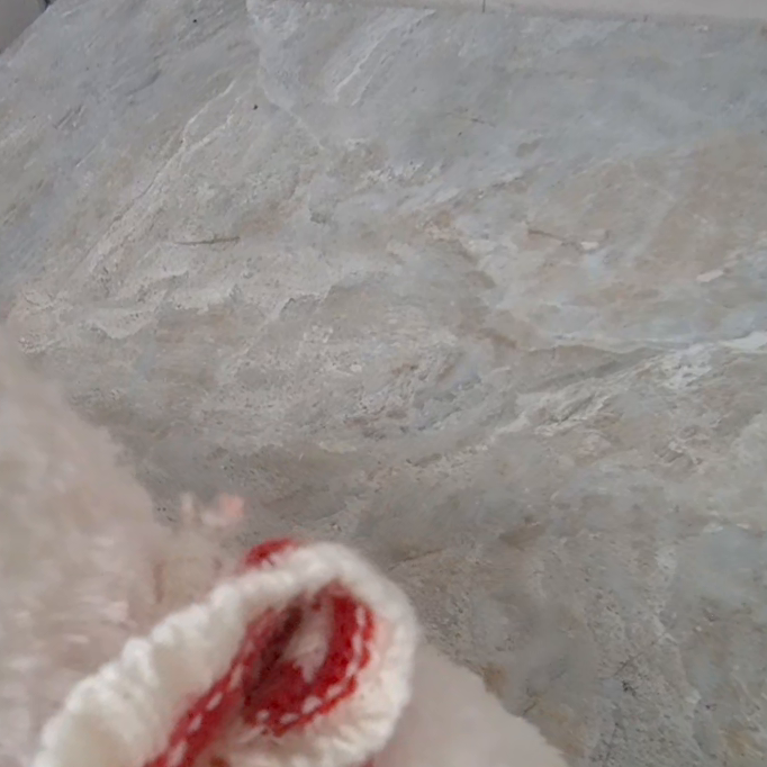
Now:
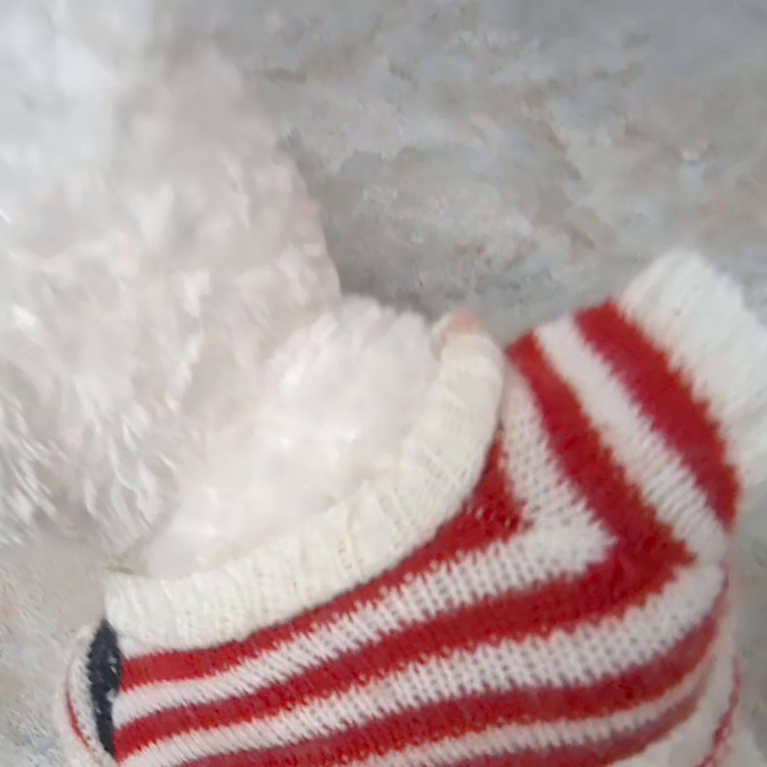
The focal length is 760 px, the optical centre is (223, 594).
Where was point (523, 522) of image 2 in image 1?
moved
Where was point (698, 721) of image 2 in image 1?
moved
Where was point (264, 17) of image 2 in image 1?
[197, 190]
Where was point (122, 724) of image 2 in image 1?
moved
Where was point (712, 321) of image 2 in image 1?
moved
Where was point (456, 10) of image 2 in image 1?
[362, 151]
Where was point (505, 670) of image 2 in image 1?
moved
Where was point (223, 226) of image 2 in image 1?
moved
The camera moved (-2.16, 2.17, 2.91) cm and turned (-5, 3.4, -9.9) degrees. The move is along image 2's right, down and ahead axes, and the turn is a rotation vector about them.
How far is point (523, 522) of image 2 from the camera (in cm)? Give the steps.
Same point in image 1: it moved, so can't triangulate
Estimated depth: about 12.9 cm
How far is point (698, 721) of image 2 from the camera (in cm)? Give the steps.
Same point in image 1: it moved, so can't triangulate
Estimated depth: about 13.7 cm
